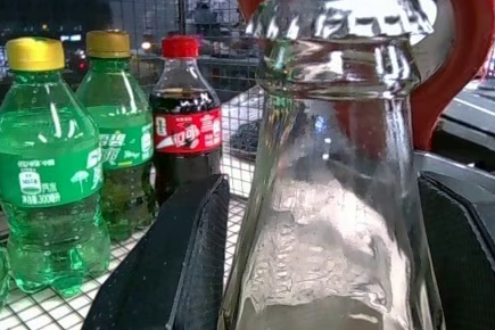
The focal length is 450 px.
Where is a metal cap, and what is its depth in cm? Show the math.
Location: (27, 54)
Edges: (35, 38), (35, 71)
Size in pixels = 71 - 38 = 33 px
Actual size ≈ 1.9 cm
Distance from the camera = focal length × actual size / size in pixels = 450 × 1.9 / 33 = 25.9 cm
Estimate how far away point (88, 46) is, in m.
0.331
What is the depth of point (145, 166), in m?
0.367
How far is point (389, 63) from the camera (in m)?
0.076
